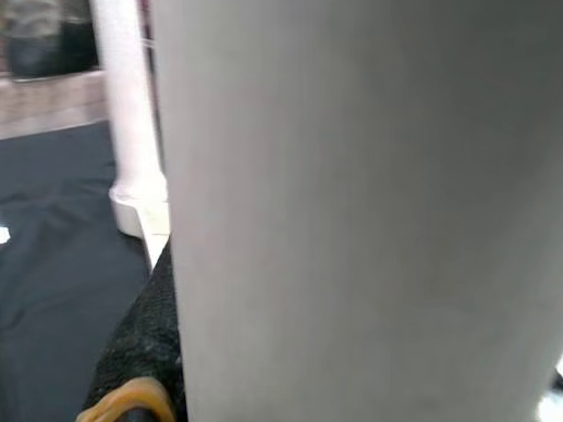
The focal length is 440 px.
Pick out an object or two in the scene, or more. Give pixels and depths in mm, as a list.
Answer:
- leg (365,194): 52 mm

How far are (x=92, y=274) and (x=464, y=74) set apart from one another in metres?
0.260

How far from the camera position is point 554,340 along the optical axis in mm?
65

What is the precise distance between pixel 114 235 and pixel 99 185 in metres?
0.062

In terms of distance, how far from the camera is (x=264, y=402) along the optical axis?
66 mm

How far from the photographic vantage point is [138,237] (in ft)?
0.968

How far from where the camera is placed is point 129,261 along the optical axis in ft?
0.913

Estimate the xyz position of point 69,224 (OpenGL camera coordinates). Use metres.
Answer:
(-0.147, -0.010, -0.297)

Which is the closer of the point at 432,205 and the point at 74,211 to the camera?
the point at 432,205

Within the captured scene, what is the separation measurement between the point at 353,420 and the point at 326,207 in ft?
0.111

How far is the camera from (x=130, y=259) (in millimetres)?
281

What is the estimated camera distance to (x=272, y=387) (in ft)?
0.211

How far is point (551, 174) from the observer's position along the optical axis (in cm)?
5.3

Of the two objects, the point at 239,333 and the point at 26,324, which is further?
the point at 26,324

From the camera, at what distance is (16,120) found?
42.0cm

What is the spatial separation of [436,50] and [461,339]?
1.44 inches

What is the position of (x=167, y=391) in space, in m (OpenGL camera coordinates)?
(-0.018, -0.028, -0.068)

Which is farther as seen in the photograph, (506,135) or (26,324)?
(26,324)
